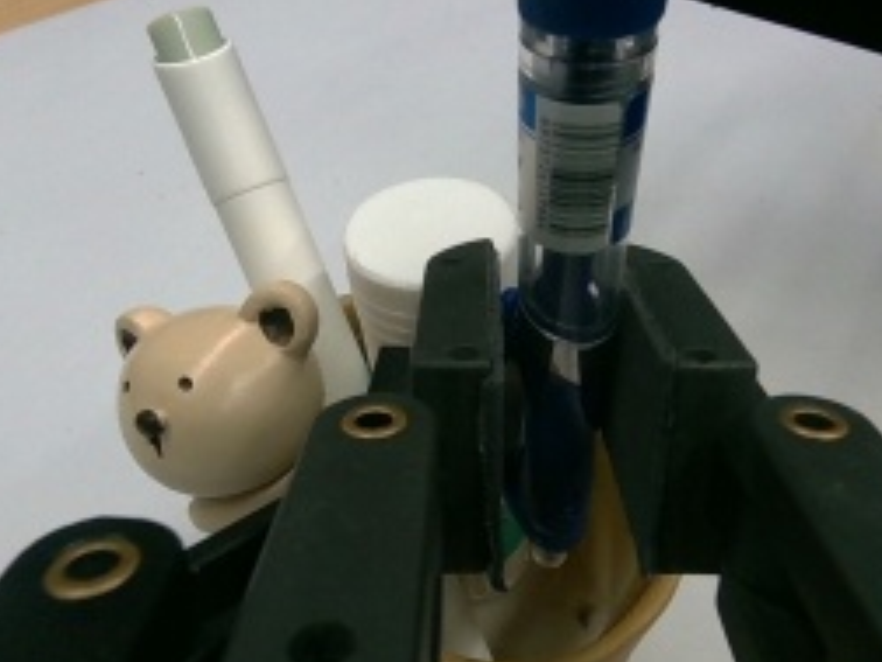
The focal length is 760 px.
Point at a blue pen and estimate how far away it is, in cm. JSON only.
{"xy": [610, 50], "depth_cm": 5.5}
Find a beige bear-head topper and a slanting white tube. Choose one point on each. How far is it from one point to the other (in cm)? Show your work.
Beige bear-head topper: at (222, 380), depth ≈ 9.4 cm
Slanting white tube: at (197, 64), depth ≈ 11.2 cm
Gap across the image ≈ 4.7 cm
Depth gap = 11.2 - 9.4 = 1.8 cm
Straight-line distance = sqrt(gap across the image^2 + depth gap^2) = sqrt(4.7^2 + 1.8^2) = 5.0 cm
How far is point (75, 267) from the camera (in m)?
0.253
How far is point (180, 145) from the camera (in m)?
0.306
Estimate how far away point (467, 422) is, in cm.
6.7
